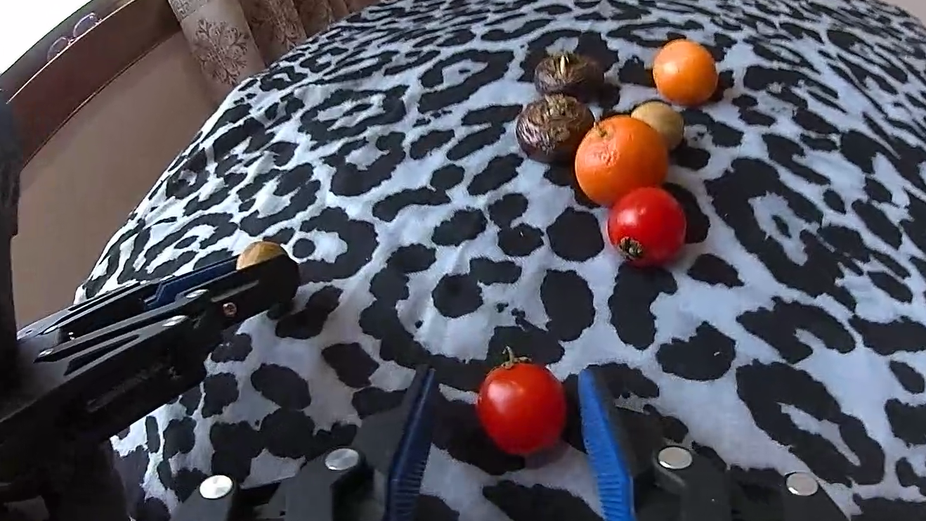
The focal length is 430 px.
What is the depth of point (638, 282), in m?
0.152
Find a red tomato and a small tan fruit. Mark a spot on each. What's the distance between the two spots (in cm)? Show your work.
Red tomato: at (648, 219), depth ≈ 14.4 cm
Small tan fruit: at (655, 114), depth ≈ 18.0 cm
Offset in the image plane ≈ 5.6 cm
Depth offset = 18.0 - 14.4 = 3.6 cm
Total distance = √(offset in the image plane² + depth offset²) = √(5.6² + 3.6²) = 6.7 cm
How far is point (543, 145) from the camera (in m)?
0.196
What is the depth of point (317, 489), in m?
0.067
